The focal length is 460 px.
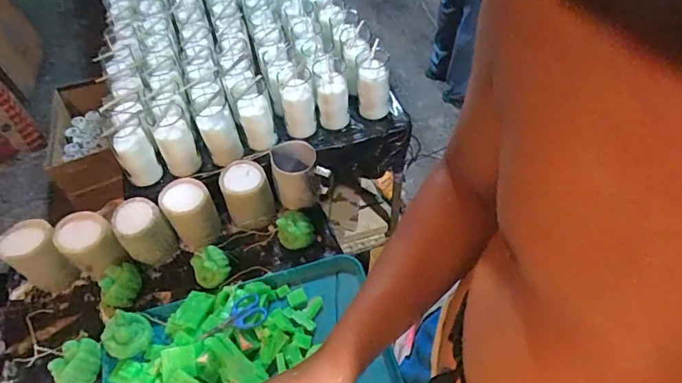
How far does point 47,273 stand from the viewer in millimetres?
770

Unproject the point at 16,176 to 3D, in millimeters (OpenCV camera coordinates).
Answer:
(-1299, -60, 1833)

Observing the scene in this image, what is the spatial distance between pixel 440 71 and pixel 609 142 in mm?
2000

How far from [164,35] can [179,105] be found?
0.265m

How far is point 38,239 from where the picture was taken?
29.11 inches

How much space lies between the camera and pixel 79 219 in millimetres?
752

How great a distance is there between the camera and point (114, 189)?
4.820 ft

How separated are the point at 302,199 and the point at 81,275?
0.415 m

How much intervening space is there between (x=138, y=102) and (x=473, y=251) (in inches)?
26.19

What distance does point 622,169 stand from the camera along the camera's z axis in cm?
22.5

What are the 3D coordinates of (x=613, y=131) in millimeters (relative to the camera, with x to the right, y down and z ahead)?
(134, -30, 224)

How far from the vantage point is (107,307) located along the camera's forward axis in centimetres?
75.5

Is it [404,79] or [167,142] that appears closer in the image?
[167,142]

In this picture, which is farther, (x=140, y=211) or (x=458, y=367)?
(x=140, y=211)

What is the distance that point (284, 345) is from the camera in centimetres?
71.6

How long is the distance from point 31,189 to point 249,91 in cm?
146.3

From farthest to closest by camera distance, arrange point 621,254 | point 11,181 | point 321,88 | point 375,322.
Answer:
point 11,181, point 321,88, point 375,322, point 621,254

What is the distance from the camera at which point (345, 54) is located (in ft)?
3.033

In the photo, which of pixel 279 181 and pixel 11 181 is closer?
pixel 279 181

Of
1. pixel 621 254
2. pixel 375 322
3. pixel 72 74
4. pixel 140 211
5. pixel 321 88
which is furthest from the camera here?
pixel 72 74

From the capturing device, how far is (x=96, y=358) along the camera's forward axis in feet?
2.293

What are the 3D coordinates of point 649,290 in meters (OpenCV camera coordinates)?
(0.156, 0.050, 0.231)

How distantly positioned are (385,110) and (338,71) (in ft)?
0.450
